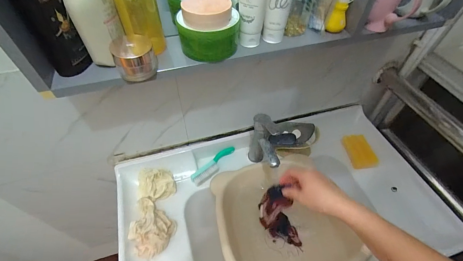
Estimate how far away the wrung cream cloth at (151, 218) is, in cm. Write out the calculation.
Edges: (163, 168), (147, 259)
True size across the line of sight ≈ 23.5 cm
Size in the image = √((163 − 147)² + (259 − 168)²) = 92 px
Focal length ≈ 230 px
Depth = focal length × true size / size in the image = 230 × 23.5 / 92 = 58.8 cm
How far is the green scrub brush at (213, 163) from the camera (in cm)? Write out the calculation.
Edges: (193, 182), (234, 147)
True size across the line of sight ≈ 16.3 cm
Size in the image = √((234 − 193)² + (182 − 147)²) = 54 px
Depth = focal length × true size / size in the image = 230 × 16.3 / 54 = 69.4 cm
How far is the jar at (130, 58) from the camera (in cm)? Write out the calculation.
Edges: (113, 58), (157, 58)
True size across the line of sight ≈ 6.9 cm
Size in the image = 157 − 113 = 44 px
Depth = focal length × true size / size in the image = 230 × 6.9 / 44 = 36.1 cm
